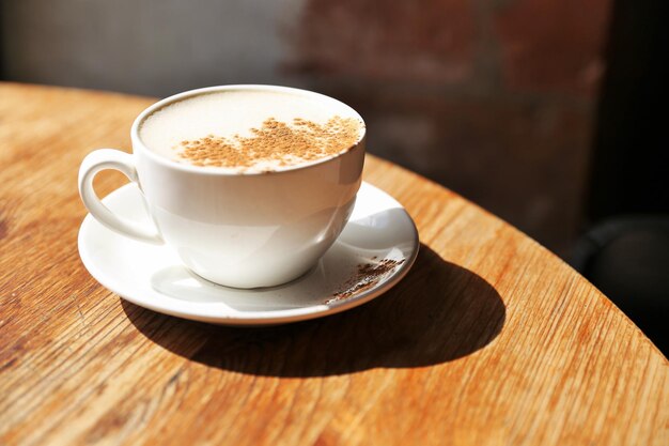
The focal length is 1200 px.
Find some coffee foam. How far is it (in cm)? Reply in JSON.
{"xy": [250, 131], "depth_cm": 53.2}
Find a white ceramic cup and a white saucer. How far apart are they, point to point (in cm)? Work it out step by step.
White ceramic cup: at (235, 205), depth ~ 48.7 cm
White saucer: at (275, 305), depth ~ 51.4 cm
Gap across the image ~ 4.5 cm
Depth gap = 51.4 - 48.7 = 2.7 cm
Total distance = sqrt(gap across the image**2 + depth gap**2) = sqrt(4.5**2 + 2.7**2) = 5.2 cm
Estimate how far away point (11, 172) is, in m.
0.646
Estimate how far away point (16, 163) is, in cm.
65.7
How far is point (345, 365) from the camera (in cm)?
48.9
